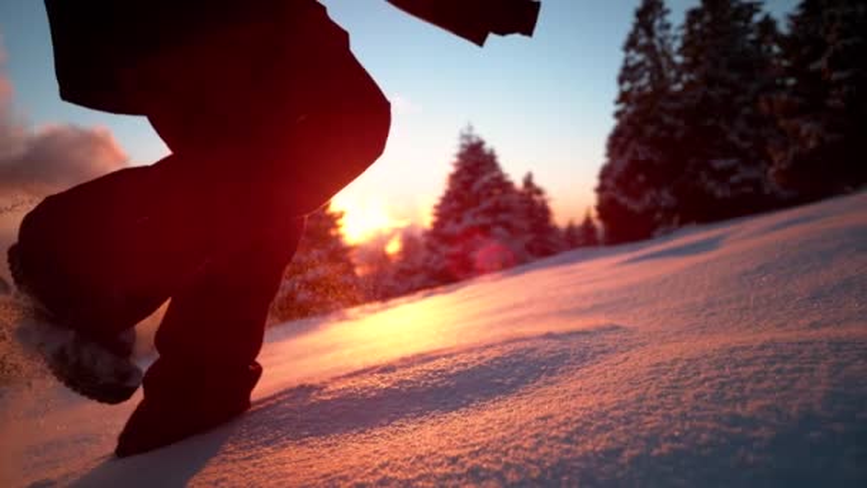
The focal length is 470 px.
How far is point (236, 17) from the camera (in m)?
0.738
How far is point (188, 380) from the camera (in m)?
0.772
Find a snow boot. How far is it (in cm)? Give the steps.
Position in the image: (74, 346)
Opposite edges: (7, 258), (129, 397)
Apparent size = √((129 - 7)² + (397 - 258)²) = 185 px
Physical size ≈ 29.0 cm
Distance from the camera = focal length × physical size / apparent size = 470 × 29.0 / 185 = 73.7 cm
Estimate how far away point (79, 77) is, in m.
0.761
